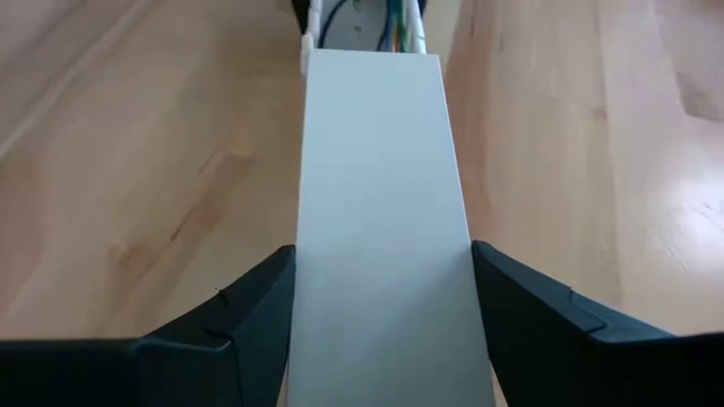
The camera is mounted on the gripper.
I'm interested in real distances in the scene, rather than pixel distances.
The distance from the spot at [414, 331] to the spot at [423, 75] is 9.0 cm.
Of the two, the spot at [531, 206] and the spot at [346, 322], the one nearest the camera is the spot at [346, 322].
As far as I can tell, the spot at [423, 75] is 13.3 cm from the camera.
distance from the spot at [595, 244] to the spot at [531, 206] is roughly 2.9 cm
